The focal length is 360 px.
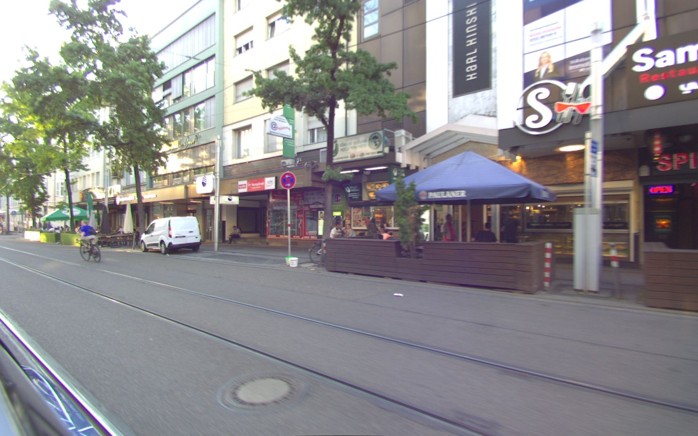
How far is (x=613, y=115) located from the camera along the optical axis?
8.83 metres

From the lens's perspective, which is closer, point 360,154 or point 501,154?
point 501,154

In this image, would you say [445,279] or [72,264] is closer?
[445,279]

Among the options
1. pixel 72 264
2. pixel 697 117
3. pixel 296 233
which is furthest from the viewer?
pixel 296 233

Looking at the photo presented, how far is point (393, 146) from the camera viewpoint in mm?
15734

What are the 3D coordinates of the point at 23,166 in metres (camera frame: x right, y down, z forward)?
(-34.31, -5.23, 38.86)

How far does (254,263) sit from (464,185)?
347 inches

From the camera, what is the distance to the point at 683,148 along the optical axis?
979 cm

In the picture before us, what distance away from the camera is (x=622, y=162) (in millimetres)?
10434

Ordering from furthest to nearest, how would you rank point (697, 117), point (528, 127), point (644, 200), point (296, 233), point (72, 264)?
point (296, 233) → point (72, 264) → point (644, 200) → point (528, 127) → point (697, 117)

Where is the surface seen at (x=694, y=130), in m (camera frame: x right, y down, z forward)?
(8.41, -2.00, 8.69)

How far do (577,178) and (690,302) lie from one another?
5.70m

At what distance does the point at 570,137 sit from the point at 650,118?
5.27ft

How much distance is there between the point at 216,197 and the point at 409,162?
416 inches

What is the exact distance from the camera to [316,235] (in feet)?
61.5

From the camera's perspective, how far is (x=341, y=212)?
57.5 ft

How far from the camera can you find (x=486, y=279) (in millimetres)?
7976

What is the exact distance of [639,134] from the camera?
9024 mm

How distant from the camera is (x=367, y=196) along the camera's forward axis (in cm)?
1626

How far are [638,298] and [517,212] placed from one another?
771cm

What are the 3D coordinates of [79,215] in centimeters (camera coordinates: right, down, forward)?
(-2464, -11, 3379)

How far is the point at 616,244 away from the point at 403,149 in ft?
24.3

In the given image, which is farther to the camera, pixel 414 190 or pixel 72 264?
pixel 72 264
